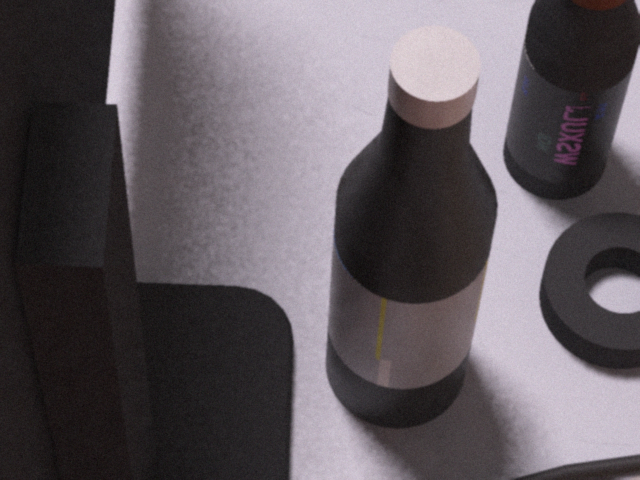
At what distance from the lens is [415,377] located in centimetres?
83.9

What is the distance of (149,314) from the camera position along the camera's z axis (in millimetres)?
894

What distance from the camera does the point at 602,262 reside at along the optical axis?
916 millimetres

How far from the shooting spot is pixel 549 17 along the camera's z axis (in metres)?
0.843

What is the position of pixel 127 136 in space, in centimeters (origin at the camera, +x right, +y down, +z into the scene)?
(-8.7, -4.7, 94.8)

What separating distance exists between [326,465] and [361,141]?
15.9 cm

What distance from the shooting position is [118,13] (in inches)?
38.61

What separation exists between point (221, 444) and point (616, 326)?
0.570ft

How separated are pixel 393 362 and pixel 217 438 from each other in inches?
3.49

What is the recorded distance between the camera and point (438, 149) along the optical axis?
0.715 metres

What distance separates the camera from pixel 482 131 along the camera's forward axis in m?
0.955

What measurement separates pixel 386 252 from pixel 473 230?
3.2 centimetres

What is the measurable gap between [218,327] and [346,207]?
14.5 cm

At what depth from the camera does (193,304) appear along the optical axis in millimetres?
897

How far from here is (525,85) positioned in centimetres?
88.2

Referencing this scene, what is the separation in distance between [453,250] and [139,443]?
0.134 metres

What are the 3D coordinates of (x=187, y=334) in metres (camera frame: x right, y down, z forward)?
(-0.056, 0.040, 0.890)

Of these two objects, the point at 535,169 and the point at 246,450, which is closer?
the point at 246,450

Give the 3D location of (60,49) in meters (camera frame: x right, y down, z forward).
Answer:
(-0.087, -0.064, 0.702)
